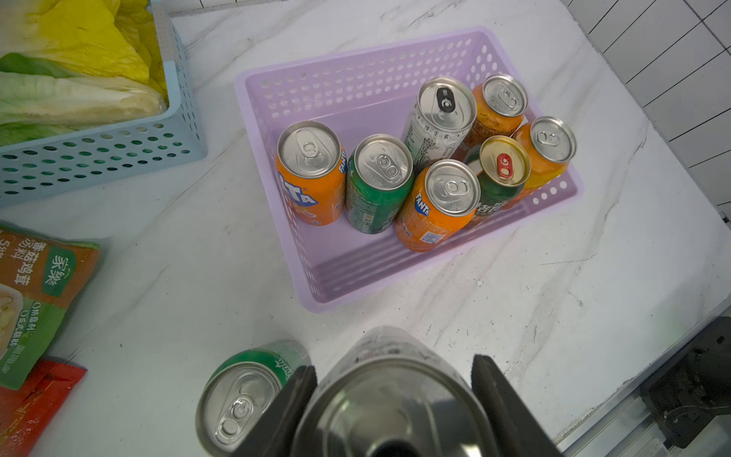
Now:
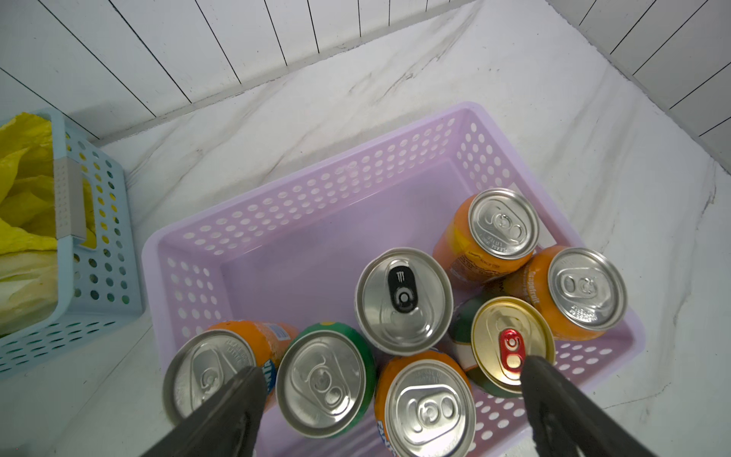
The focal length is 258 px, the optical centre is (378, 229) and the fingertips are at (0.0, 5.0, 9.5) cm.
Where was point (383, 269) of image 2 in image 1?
[434, 88]
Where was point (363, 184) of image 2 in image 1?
[394, 83]
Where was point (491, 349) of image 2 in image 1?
[491, 164]
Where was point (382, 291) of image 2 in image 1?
[432, 99]
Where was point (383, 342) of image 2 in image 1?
[432, 124]
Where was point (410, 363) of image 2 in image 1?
[441, 160]
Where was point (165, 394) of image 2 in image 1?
[277, 155]
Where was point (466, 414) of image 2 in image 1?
[474, 192]
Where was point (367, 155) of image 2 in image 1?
[405, 51]
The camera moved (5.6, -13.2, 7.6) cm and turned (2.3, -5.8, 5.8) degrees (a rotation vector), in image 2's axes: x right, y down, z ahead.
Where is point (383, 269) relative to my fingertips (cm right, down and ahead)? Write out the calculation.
Same point in image 1: (434, 88)
Lens distortion: small, but non-square pixels can throw off triangulation
Estimated depth ≈ 15.0 cm
Right of the camera = (x - centre x) · depth / focal length = (383 - 378) · 15.0 / 258 = 0.3 cm
Down from the camera = (y - centre y) · depth / focal length = (269 - 229) · 15.0 / 258 = 2.3 cm
From the fingertips = (right, down, depth) - fingertips = (0.3, 2.3, 15.0) - (0.0, 5.0, 9.5) = (0.3, -2.7, 5.5) cm
If I closed now, would that point be between the fingertips? no
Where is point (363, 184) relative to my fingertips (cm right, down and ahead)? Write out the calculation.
Same point in image 1: (394, 83)
Lens distortion: small, but non-square pixels can throw off triangulation
Estimated depth ≈ 29.1 cm
Right of the camera ≈ -1.6 cm
Down from the camera ≈ -4.8 cm
From the fingertips = (right, down, depth) - fingertips = (-1.6, -4.8, 29.1) - (0.0, 5.0, 9.5) = (-1.6, -9.8, 19.6) cm
If I closed now, would that point be between the fingertips? no
